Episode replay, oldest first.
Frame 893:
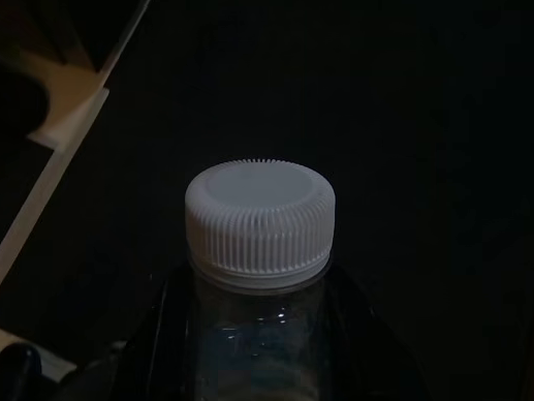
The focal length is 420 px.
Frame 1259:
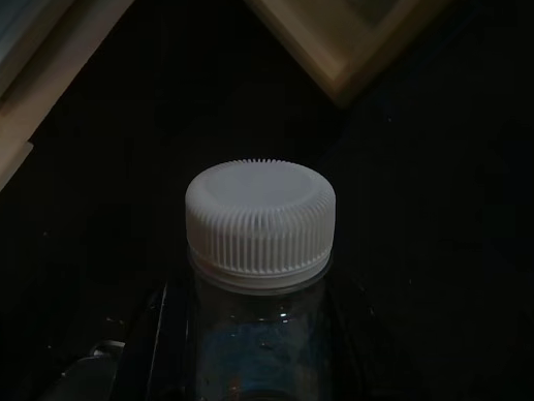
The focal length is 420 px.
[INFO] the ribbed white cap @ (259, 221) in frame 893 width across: 27 mm
